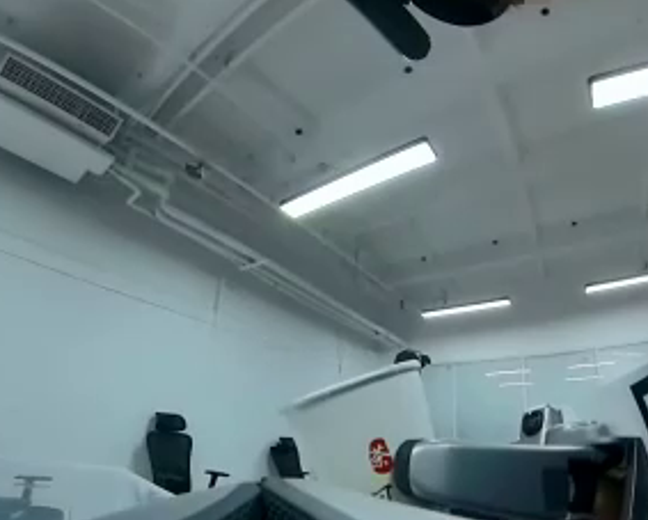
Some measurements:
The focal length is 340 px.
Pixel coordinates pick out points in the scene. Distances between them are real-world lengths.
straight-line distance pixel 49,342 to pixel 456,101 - 379.5 cm
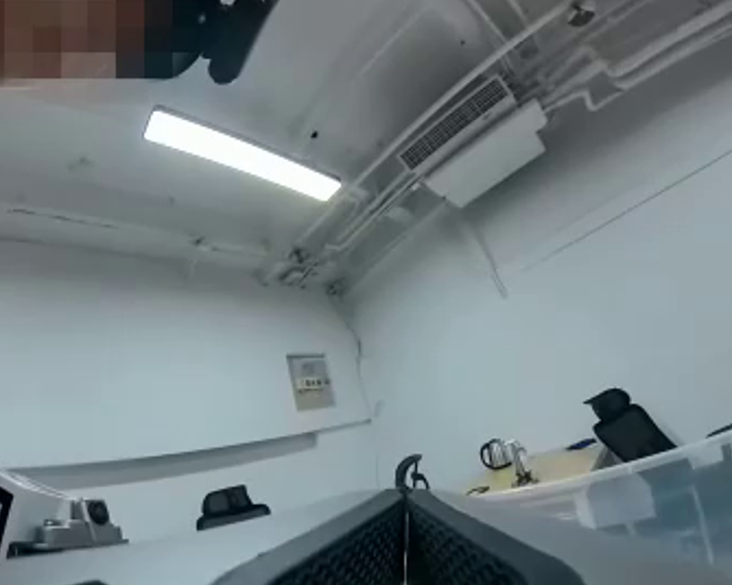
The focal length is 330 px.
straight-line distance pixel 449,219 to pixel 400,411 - 196.5 cm
